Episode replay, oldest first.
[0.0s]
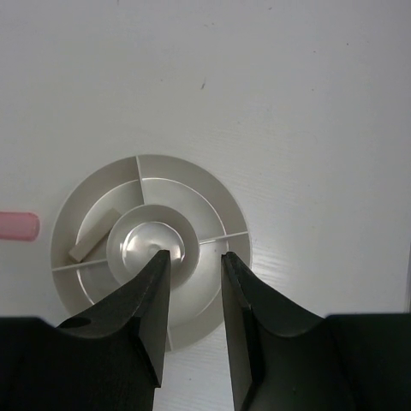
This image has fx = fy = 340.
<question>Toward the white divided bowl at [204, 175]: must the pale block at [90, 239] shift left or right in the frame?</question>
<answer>right</answer>
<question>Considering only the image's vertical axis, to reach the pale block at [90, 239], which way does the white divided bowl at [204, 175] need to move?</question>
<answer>down</answer>
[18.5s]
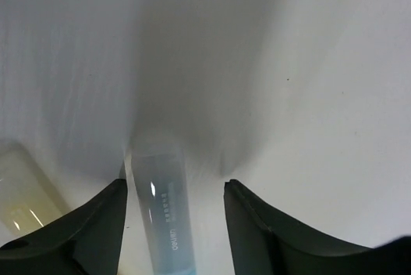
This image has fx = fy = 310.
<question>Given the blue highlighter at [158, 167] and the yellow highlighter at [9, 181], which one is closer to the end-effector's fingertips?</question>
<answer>blue highlighter</answer>
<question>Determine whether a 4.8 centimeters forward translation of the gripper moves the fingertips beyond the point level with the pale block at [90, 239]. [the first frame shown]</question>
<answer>No.</answer>
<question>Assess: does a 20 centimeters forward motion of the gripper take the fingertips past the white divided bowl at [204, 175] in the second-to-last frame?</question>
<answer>Yes.</answer>
